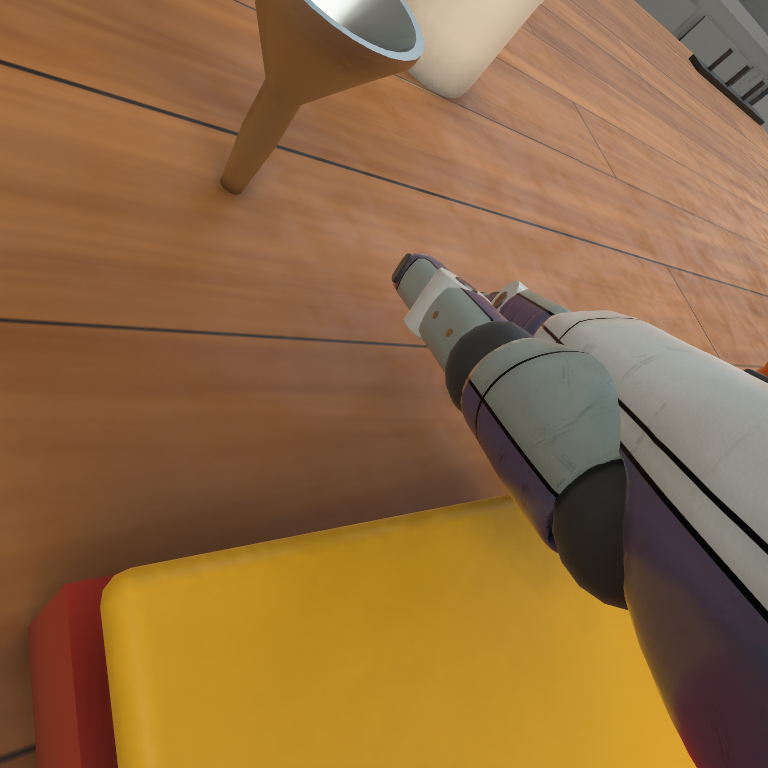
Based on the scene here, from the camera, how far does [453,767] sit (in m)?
0.129

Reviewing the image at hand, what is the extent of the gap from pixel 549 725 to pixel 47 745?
125 mm

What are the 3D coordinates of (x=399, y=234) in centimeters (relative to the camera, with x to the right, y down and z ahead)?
(1.0, -9.4, 35.7)

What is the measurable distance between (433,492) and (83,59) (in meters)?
0.265

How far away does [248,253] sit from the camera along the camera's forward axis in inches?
10.76

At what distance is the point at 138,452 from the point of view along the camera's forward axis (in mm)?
198

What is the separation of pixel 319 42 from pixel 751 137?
6.580ft

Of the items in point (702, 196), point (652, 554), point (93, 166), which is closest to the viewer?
point (652, 554)

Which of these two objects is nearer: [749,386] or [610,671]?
[749,386]

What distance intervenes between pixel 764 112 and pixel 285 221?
4.515 meters

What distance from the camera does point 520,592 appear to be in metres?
0.166

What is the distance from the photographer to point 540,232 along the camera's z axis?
0.485 meters

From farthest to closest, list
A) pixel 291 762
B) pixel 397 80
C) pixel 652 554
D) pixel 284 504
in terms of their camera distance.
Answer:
pixel 397 80
pixel 284 504
pixel 291 762
pixel 652 554

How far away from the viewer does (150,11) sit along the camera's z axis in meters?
0.316

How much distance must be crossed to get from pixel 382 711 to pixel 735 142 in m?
1.760

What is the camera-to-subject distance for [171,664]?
10.6 cm

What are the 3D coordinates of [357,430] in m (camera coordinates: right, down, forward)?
(-0.012, 0.021, 0.261)

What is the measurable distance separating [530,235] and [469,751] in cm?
41.0

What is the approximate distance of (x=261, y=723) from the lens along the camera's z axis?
11.0 cm

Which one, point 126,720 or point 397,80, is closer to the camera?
point 126,720

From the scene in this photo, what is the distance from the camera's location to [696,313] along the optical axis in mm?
628

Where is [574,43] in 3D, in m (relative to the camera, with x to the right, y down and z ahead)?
(0.304, -0.543, 0.903)
